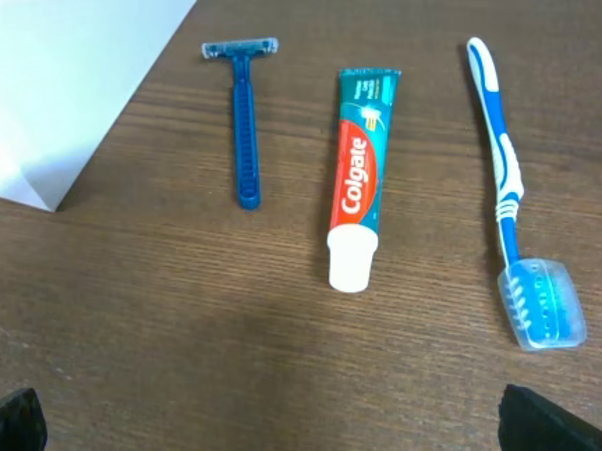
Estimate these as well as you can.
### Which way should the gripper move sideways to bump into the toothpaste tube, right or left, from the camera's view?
right

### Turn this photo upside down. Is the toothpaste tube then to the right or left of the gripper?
left

